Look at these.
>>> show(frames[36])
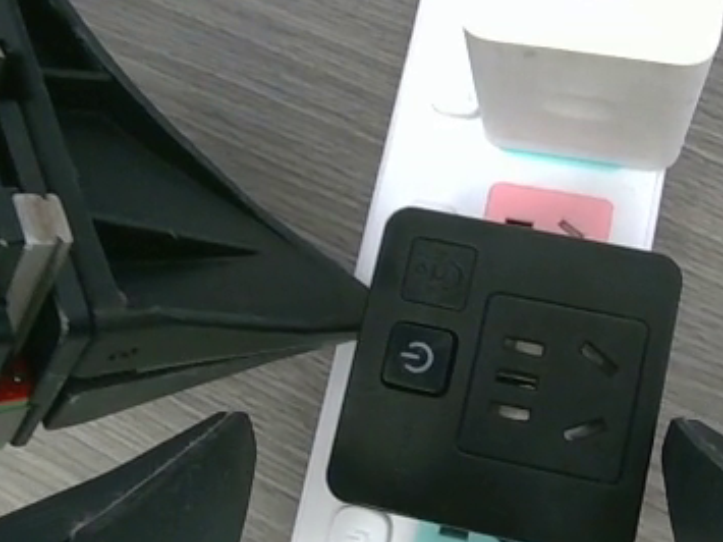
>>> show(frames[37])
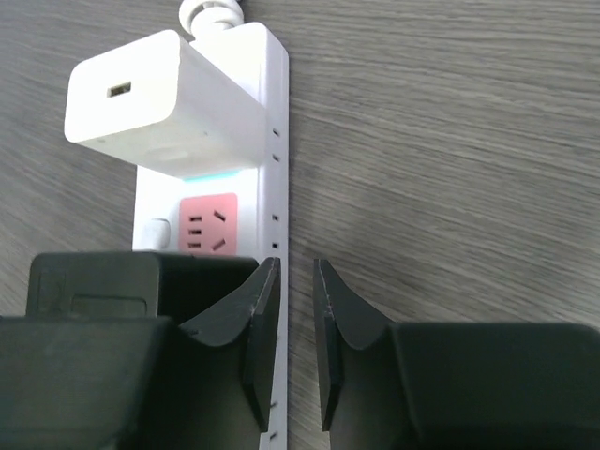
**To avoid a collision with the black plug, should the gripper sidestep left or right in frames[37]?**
Right.

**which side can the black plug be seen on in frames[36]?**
Right.

